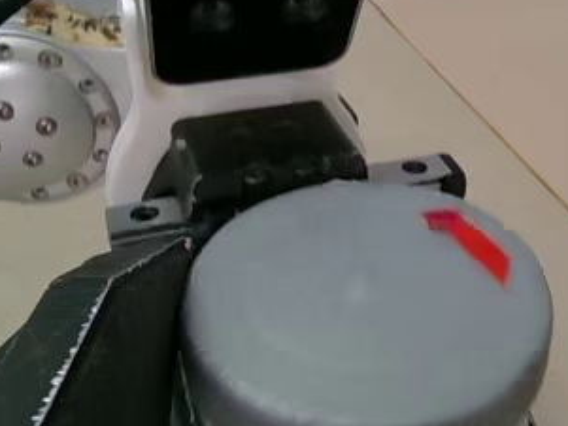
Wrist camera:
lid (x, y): (368, 294)
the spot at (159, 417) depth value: 0.091 metres.
